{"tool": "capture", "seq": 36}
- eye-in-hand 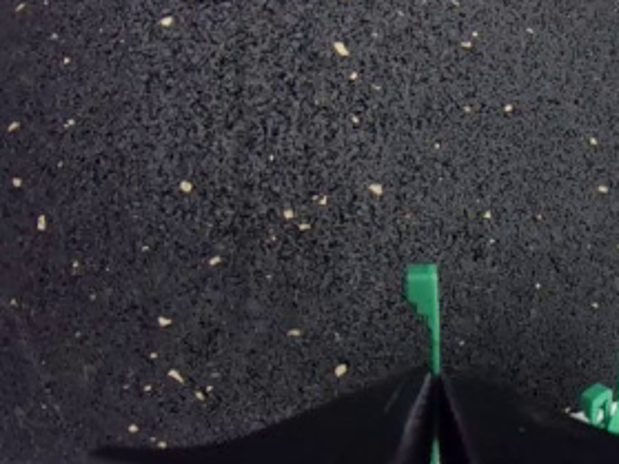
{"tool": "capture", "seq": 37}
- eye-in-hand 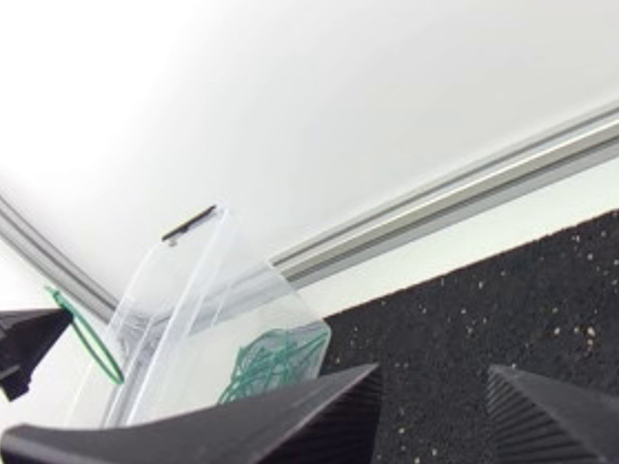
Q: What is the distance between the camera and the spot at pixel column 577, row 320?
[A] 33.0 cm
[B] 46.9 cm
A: A
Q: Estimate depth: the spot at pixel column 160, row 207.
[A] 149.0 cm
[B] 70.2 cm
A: B
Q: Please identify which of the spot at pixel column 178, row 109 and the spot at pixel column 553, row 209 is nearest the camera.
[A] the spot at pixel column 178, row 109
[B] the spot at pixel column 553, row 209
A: B
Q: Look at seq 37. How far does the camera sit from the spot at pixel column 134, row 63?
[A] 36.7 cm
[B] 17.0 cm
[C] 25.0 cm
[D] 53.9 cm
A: D
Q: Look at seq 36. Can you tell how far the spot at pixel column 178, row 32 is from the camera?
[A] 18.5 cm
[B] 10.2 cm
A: A
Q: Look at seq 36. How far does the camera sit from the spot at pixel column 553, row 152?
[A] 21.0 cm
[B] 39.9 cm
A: A
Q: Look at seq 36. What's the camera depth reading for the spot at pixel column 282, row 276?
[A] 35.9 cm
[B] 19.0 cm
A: B
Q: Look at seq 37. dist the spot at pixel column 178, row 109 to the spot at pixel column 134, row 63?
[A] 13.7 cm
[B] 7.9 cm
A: B
